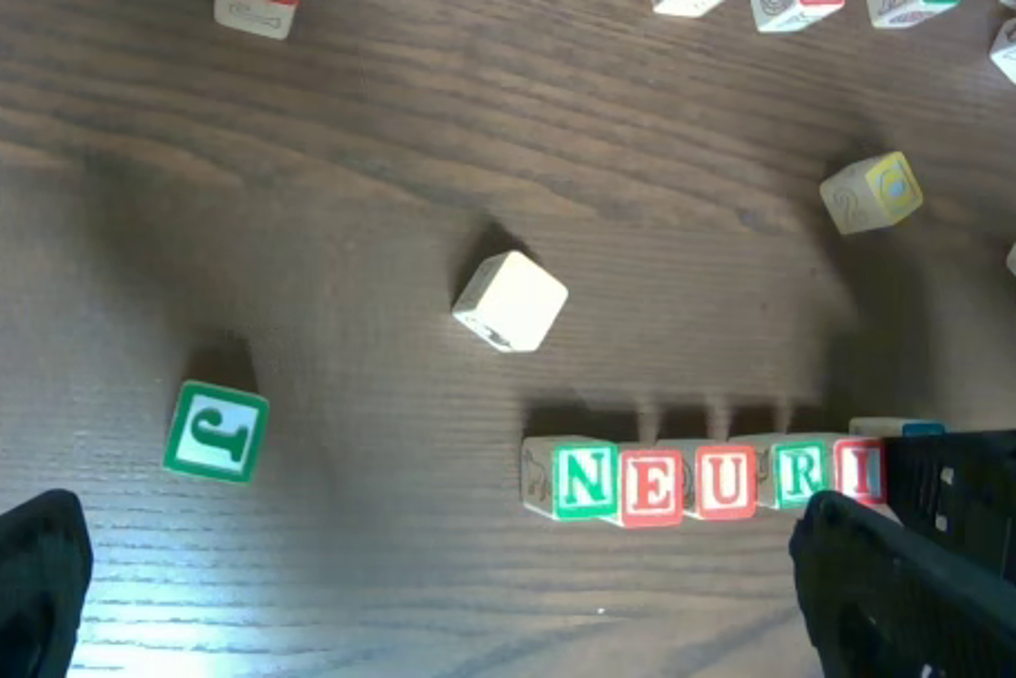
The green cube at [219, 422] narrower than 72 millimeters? Yes
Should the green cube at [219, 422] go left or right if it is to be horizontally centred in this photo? Right
